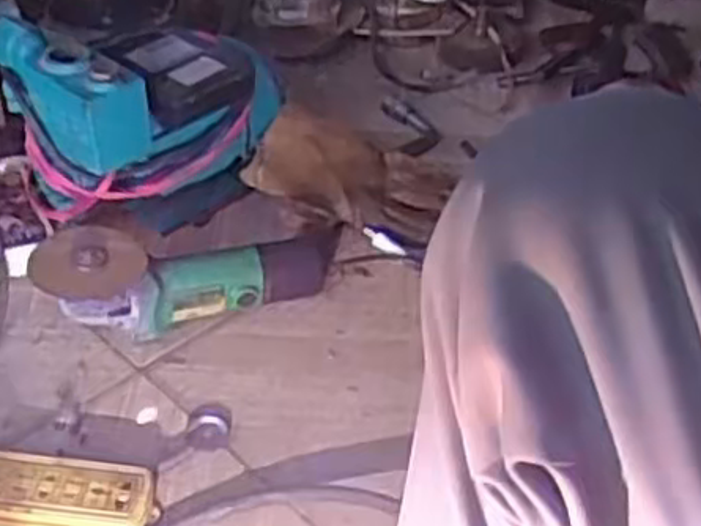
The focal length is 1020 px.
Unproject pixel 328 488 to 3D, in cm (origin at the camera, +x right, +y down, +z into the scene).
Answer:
(-1.8, 18.3, 82.3)

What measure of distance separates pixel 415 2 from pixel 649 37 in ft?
1.18

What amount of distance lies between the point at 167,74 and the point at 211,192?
0.17m

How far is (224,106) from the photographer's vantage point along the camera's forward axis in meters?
1.04

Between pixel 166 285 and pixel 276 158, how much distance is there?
0.23 metres

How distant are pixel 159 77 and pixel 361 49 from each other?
0.47 meters

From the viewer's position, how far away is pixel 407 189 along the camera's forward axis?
110.4cm

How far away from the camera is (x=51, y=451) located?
84.6 cm

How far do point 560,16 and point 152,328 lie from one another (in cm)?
86.6

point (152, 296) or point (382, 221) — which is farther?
point (382, 221)

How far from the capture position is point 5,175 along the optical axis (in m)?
1.09

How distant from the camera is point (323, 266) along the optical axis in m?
1.01

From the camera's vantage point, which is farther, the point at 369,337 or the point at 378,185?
the point at 378,185

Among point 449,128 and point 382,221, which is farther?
point 449,128

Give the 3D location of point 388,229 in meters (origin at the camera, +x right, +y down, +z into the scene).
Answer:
(0.040, -0.035, 1.065)

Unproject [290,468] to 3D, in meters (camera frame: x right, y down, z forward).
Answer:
(-0.050, 0.171, 0.849)

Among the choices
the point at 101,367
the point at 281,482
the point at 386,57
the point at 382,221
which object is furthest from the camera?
the point at 386,57

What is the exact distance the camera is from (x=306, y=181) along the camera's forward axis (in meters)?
1.07

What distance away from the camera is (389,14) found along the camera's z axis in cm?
138.2

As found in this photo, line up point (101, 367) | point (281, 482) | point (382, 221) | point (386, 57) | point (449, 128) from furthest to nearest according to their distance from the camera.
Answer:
point (386, 57)
point (449, 128)
point (382, 221)
point (101, 367)
point (281, 482)

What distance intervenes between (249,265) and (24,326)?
0.719 ft

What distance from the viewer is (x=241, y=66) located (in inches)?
41.54

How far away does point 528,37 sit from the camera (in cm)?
145.2
